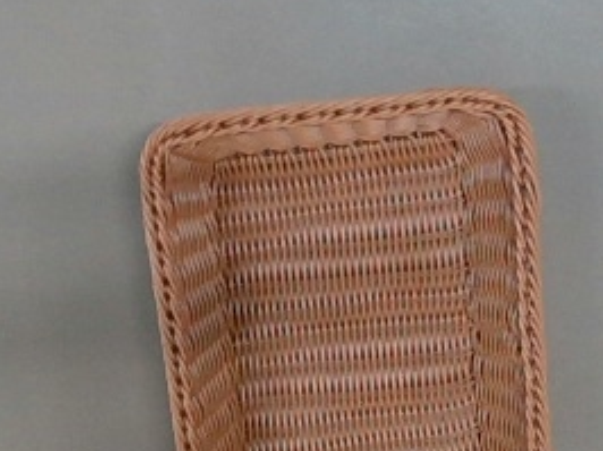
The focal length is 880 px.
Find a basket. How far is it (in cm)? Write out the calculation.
Position in the image: (345, 248)
Edge pixels: (168, 369), (541, 333)
Apparent size = √((541 − 168)² + (369 − 333)²) = 375 px
Real size ≈ 24.1 cm
Depth = focal length × real size / apparent size = 880 × 24.1 / 375 = 56.6 cm
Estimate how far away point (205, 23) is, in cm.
58.7
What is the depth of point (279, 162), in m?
0.60
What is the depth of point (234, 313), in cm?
62.1
